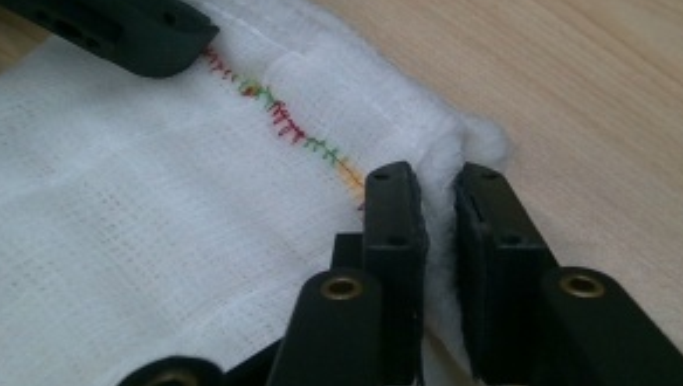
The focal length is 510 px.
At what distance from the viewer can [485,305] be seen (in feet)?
0.233

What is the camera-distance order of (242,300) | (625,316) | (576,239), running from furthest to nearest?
(576,239) → (242,300) → (625,316)

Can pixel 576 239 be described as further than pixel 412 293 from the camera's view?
Yes

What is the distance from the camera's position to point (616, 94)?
12.0 cm

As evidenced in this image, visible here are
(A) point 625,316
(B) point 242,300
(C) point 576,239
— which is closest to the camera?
(A) point 625,316

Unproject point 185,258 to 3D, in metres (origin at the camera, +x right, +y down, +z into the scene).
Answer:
(-0.027, 0.011, 0.093)

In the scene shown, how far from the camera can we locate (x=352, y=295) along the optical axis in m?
0.066

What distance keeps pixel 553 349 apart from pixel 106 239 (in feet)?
0.254

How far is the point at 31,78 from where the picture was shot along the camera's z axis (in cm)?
12.0

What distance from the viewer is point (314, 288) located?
67 millimetres

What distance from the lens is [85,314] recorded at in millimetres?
92

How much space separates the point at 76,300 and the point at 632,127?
12.3 centimetres

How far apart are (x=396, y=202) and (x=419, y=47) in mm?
68

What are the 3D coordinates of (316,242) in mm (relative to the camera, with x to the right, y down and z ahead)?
(-4, 9, 92)

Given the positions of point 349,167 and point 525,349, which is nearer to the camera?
point 525,349

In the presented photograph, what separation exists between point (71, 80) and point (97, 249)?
0.043m

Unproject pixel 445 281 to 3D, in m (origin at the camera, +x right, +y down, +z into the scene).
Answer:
(0.018, 0.015, 0.086)

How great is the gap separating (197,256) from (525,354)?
0.186ft

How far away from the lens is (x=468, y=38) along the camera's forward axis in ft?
0.435

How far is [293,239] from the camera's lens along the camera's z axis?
0.303ft

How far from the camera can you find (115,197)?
0.325ft

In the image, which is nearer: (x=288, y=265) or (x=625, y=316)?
(x=625, y=316)

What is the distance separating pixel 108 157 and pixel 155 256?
0.023 metres
